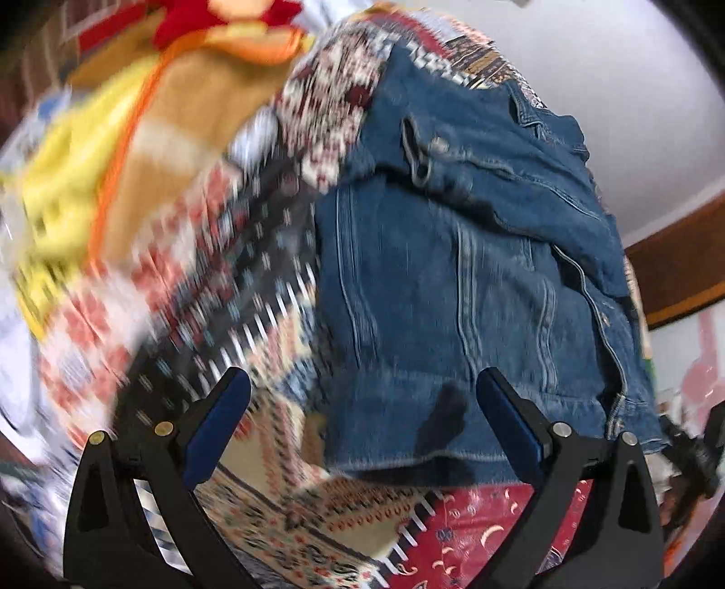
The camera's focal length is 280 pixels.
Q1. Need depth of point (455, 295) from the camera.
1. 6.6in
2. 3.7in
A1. 1

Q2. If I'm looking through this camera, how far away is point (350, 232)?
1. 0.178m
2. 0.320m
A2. 1

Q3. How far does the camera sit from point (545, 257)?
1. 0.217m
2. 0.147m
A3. 1

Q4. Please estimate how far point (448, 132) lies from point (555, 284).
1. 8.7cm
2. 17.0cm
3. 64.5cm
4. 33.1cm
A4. 2

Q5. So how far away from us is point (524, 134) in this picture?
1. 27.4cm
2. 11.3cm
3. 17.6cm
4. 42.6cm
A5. 1

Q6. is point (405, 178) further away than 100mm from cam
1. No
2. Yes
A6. 2

